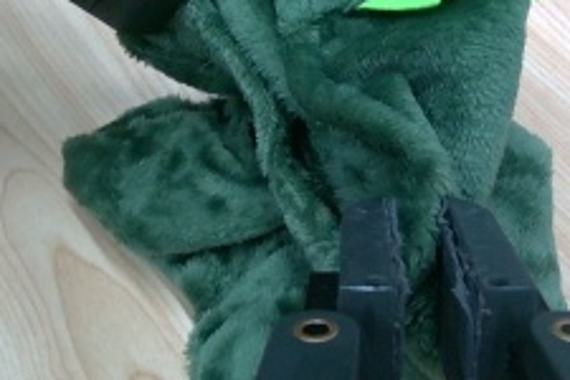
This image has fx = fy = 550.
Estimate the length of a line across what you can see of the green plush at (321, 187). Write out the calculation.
True size ≈ 14.3 cm
Endpoints: (86, 205), (549, 170)
Size in the image = √((549 - 86)² + (205 - 170)²) = 464 px
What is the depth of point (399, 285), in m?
0.08
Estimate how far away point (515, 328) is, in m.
0.07
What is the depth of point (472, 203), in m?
0.10
